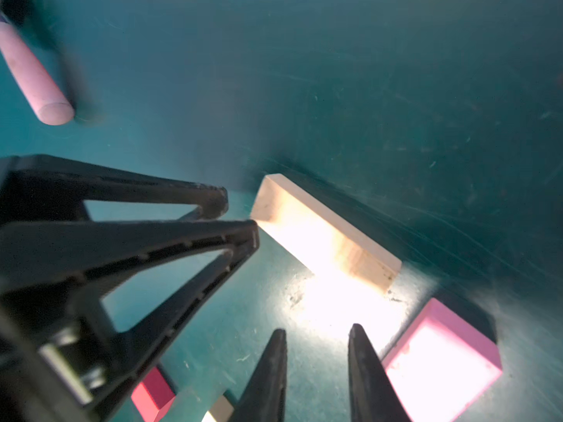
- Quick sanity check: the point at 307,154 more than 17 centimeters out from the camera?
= No
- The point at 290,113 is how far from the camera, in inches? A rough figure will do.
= 5
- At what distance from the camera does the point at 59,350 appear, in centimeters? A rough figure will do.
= 7
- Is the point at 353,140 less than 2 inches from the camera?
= No
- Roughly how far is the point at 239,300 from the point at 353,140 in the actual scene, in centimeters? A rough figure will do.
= 12
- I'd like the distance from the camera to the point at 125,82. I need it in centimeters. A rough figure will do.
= 21
